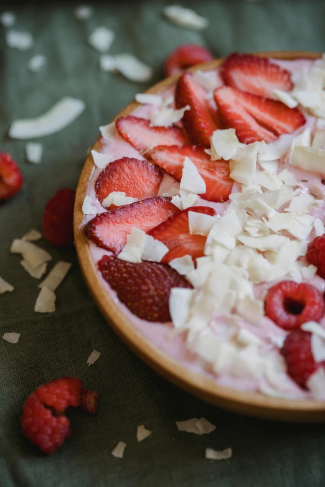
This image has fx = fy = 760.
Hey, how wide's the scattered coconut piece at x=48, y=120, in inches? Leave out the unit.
0.4
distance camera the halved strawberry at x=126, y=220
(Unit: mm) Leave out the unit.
258
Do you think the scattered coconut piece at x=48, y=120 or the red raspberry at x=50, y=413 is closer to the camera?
red raspberry
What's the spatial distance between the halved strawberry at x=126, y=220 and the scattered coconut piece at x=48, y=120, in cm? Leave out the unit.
10.2
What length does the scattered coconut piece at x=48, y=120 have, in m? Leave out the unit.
0.036
